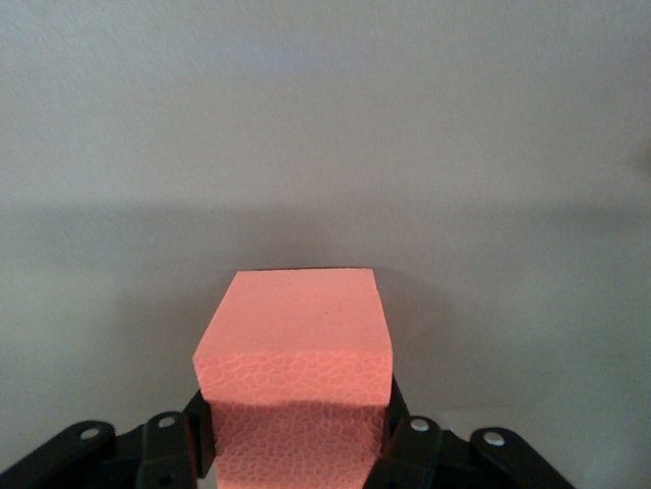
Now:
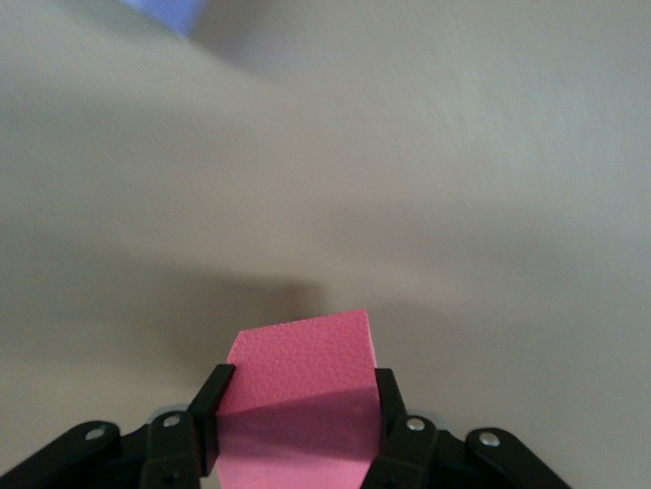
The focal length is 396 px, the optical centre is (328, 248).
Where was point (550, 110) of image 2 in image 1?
out of view
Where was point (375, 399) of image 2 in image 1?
moved
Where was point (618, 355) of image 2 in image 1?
out of view
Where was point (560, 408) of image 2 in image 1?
out of view
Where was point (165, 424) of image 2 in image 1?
on the gripper
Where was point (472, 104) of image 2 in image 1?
out of view
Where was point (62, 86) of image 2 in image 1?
out of view
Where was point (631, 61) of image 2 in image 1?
out of view
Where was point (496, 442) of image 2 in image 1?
on the gripper
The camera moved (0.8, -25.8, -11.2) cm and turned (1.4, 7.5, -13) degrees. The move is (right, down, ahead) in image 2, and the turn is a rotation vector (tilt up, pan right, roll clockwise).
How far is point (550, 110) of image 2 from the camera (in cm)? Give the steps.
Same point in image 1: out of view, so can't triangulate
Depth by eye ≈ 19.6 cm
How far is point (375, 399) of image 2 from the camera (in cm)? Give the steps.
Same point in image 1: it moved, so can't triangulate
Depth by eye ≈ 12.4 cm
